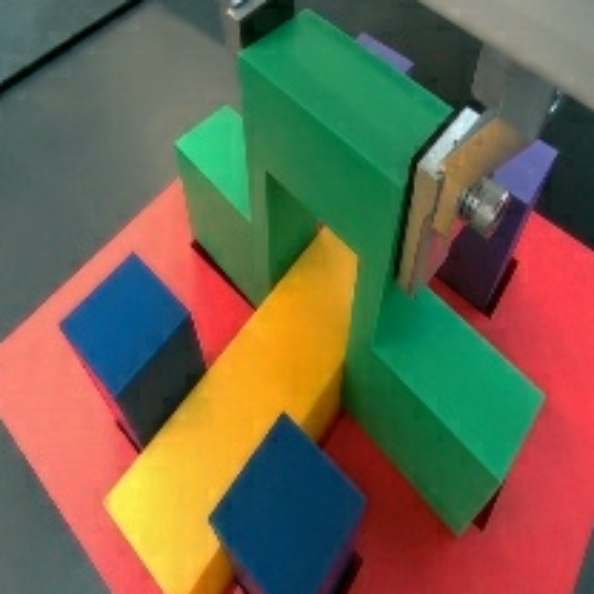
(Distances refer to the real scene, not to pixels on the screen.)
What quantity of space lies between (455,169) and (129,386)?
102 millimetres

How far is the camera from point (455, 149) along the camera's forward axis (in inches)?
3.80

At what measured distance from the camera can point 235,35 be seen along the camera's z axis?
128mm

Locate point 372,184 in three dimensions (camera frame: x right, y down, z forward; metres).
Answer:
(0.019, -0.021, 0.109)

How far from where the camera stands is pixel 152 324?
0.14 meters

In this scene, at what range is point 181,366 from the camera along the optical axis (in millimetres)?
154

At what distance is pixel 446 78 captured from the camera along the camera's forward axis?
0.31m

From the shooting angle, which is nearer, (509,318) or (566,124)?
(509,318)

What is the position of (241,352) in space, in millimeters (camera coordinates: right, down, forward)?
(-21, 15, 167)

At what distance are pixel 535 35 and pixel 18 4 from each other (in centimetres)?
43.1

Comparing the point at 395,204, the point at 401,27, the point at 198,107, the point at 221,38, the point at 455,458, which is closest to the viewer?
the point at 395,204

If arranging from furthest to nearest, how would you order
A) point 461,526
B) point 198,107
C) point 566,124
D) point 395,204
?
point 198,107 > point 566,124 > point 461,526 > point 395,204

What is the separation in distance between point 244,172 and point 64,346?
101 mm

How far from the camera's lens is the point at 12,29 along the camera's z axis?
36.6 cm

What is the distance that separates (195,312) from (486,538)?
0.14m

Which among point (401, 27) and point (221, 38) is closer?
point (401, 27)

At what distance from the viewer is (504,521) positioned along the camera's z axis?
166 millimetres

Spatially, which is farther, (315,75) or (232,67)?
(232,67)

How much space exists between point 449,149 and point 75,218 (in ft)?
0.91

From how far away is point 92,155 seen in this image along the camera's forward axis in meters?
0.33

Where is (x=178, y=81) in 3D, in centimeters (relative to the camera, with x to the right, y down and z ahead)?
(-9.8, -13.5, 37.0)

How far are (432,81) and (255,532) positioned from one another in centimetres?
28.7

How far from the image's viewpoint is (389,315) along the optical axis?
149 millimetres
